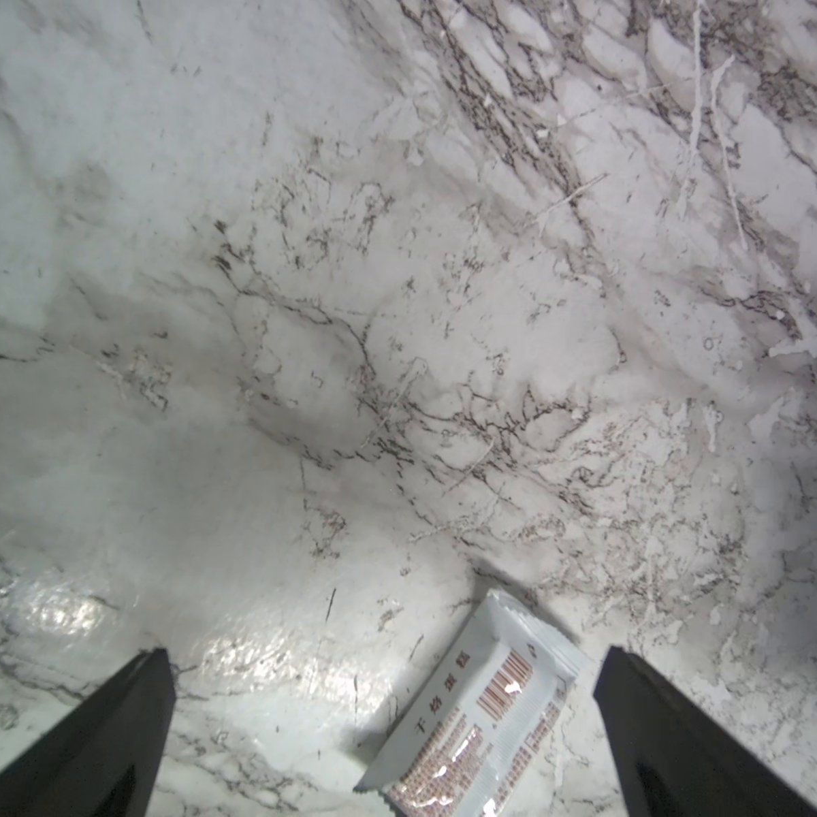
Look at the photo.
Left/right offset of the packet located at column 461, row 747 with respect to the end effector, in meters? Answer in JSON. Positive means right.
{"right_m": 0.026}
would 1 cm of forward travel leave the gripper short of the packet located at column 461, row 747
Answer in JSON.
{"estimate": true}
